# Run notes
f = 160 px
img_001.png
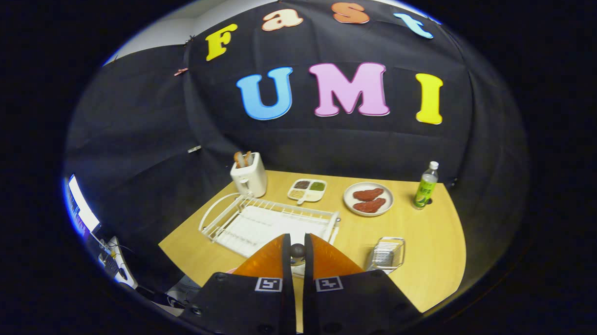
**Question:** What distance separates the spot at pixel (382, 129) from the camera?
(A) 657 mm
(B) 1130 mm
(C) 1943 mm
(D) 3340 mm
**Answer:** A

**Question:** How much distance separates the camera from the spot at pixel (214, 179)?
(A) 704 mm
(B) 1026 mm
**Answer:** B

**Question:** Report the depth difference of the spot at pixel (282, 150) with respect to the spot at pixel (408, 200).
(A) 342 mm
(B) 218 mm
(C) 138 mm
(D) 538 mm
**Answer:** A

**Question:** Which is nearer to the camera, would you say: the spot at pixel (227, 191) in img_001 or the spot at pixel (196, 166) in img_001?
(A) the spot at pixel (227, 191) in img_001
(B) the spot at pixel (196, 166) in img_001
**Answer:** A

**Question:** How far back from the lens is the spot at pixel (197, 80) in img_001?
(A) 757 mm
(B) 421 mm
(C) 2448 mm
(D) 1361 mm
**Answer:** A

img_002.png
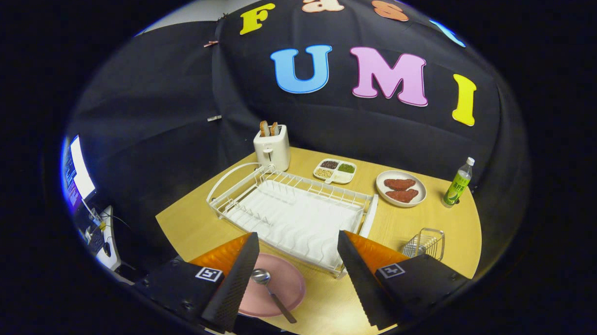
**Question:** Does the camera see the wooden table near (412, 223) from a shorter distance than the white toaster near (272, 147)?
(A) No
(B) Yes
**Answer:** B

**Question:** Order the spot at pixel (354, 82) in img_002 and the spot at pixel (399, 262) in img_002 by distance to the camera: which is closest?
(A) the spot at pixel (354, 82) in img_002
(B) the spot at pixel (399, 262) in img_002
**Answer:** B

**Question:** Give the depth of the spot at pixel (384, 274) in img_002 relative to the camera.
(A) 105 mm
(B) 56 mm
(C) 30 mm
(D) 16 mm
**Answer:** B

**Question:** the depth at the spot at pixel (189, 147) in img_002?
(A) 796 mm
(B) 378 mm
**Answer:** A

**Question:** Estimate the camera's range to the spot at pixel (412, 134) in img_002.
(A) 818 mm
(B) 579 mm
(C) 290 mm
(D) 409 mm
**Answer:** B

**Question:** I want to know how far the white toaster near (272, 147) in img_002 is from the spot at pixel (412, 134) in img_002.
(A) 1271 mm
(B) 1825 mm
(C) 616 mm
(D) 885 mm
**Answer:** C

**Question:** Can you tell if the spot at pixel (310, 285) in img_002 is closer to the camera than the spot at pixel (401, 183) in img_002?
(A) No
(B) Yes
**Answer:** B

